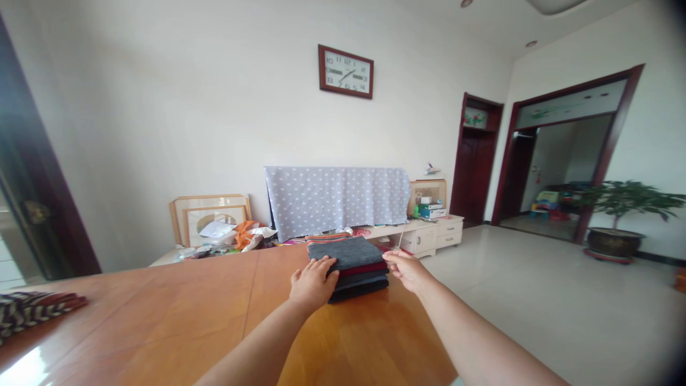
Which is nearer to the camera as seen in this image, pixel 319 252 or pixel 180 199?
pixel 319 252

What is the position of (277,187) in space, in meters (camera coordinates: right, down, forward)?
(-0.497, -0.102, 1.262)

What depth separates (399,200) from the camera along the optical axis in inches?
70.44

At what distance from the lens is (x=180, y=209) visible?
4.417ft

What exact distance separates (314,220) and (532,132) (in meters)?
4.016

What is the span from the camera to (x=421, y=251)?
1842 millimetres

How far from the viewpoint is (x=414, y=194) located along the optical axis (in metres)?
2.157

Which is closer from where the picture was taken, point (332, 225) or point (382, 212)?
point (332, 225)

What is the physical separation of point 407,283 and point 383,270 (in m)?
0.119

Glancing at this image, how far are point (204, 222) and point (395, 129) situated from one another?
2210mm

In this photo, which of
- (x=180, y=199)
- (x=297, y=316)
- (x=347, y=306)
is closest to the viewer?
(x=297, y=316)

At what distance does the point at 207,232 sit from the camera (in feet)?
4.337

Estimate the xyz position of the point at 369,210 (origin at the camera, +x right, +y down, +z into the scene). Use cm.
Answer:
(24.1, 16.5, 164.2)

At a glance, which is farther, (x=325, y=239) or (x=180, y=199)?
(x=180, y=199)

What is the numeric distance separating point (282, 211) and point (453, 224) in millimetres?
1937

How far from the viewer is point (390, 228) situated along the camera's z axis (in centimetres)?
170.9

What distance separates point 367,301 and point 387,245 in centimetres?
155.6

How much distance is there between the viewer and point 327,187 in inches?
55.44

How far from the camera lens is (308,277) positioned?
369mm

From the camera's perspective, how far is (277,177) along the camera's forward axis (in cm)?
123.2

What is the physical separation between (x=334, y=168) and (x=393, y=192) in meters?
0.689

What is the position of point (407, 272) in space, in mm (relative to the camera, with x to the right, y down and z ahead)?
(142, 222, 385)

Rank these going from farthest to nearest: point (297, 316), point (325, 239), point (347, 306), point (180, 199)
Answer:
point (180, 199)
point (325, 239)
point (347, 306)
point (297, 316)
